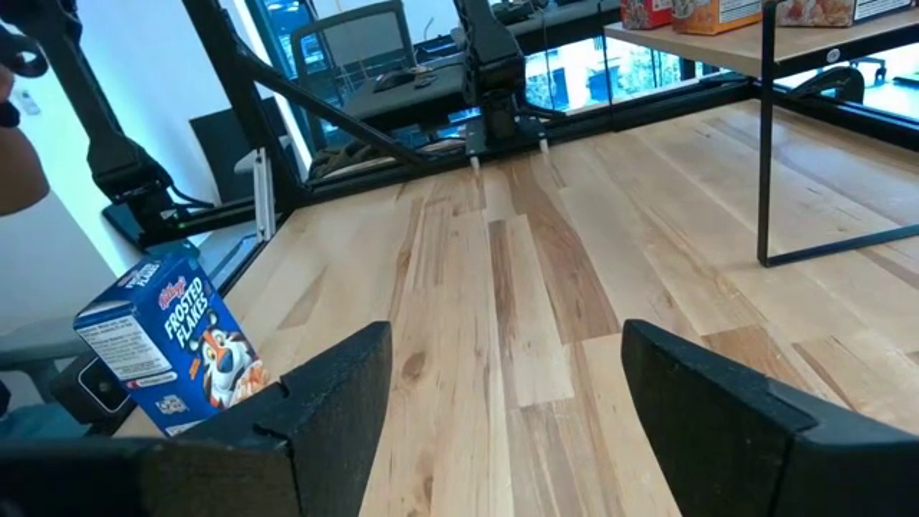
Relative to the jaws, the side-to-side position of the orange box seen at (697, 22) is 7.5 inches to the right.
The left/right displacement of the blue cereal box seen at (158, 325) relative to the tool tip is 7.9 inches to the left.
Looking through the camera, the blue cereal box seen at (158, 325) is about 11.1 inches away.
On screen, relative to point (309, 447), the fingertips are higher.
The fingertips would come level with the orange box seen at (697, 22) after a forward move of 14.2 inches.
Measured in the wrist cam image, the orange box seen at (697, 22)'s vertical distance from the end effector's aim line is 4.2 inches up.
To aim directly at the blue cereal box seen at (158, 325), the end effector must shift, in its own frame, down.
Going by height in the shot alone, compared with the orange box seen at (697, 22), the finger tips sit lower.
